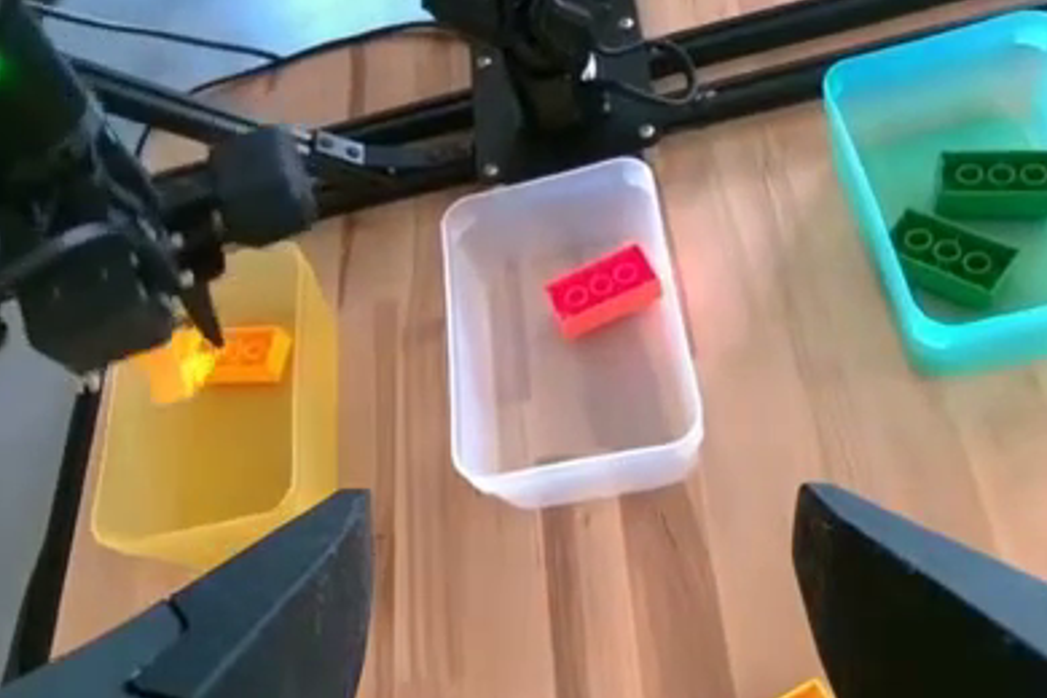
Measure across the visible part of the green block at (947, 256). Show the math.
Physical size ≈ 3.8 cm
Edge pixels: (934, 291), (960, 227)
Apparent size = √((960 - 934)² + (291 - 227)²) = 69 px
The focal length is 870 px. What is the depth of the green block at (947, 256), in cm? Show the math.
Distance from the camera = focal length × physical size / apparent size = 870 × 3.8 / 69 = 47.9 cm
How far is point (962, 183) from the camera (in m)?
0.49
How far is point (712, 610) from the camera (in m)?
0.44
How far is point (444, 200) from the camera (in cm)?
61.9
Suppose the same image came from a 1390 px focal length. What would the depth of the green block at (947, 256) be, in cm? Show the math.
Distance from the camera = focal length × physical size / apparent size = 1390 × 3.8 / 69 = 76.6 cm
